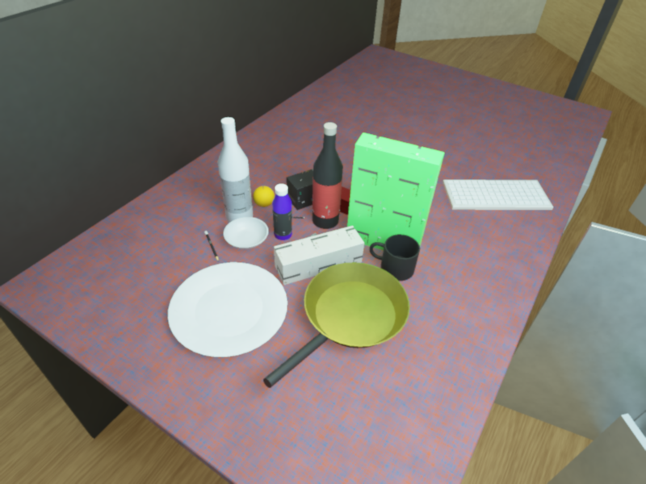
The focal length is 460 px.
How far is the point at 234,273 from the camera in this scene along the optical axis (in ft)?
3.753

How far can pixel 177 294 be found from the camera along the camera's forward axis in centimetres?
108.6

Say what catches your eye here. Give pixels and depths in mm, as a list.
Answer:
- mug [400,249]: 1198 mm
- box [392,189]: 1090 mm
- bottle [282,214]: 1182 mm

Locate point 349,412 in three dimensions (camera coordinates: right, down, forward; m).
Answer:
(0.052, 0.336, 0.910)

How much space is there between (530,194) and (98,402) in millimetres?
1575

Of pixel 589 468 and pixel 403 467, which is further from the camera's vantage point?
pixel 589 468

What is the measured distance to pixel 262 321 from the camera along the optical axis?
1.048m

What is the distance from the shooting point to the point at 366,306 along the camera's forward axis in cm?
109.4

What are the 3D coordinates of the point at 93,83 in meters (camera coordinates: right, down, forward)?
(-0.542, -0.375, 1.092)

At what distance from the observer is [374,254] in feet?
3.879

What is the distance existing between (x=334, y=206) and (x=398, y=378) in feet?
1.587

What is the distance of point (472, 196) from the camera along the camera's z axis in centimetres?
138.5

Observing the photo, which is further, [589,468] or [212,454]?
[589,468]

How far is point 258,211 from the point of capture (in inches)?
52.27

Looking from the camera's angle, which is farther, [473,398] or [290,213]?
[290,213]

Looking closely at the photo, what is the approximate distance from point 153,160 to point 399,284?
0.798m

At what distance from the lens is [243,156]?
116.6 centimetres

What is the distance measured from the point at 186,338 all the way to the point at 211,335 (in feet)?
0.169
